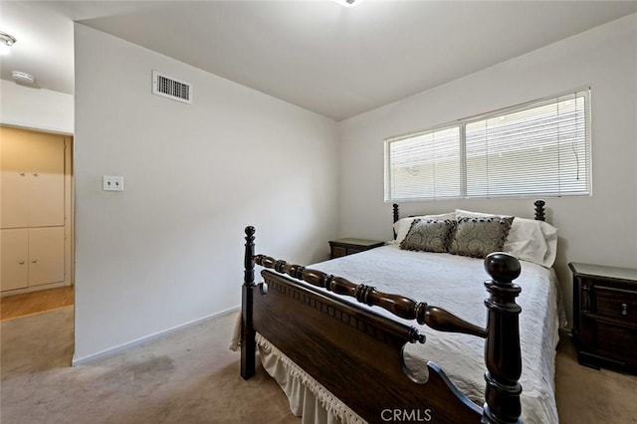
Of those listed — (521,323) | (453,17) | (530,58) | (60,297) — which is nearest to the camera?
(521,323)

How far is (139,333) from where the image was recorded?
206cm

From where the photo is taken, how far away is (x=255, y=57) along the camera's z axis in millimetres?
2240

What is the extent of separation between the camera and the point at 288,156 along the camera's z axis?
3.18 m

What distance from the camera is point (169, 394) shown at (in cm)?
147

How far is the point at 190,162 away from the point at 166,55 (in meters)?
0.94

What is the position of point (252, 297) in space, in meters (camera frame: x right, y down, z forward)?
(-0.42, 0.54, 1.59)

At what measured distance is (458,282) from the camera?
4.68 feet

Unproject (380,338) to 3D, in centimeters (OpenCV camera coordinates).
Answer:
(21, 43, 85)

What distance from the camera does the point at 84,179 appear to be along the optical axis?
183cm

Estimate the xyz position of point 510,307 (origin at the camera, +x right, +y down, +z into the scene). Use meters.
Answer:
(0.43, 0.21, 0.56)

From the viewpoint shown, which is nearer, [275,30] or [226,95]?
[275,30]

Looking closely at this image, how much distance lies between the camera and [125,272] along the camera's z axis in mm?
2010

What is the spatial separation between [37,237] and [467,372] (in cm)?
481

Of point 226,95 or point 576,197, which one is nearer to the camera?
point 576,197

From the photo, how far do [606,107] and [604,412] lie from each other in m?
2.05

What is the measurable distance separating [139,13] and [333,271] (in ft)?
7.36

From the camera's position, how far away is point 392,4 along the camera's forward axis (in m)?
1.66

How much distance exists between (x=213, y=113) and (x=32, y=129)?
1.93 meters

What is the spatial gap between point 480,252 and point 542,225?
575 millimetres

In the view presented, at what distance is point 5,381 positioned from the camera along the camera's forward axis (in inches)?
61.7

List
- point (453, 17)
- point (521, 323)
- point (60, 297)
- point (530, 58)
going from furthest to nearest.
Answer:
point (60, 297) > point (530, 58) > point (453, 17) > point (521, 323)

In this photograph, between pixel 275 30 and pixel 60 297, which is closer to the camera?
pixel 275 30
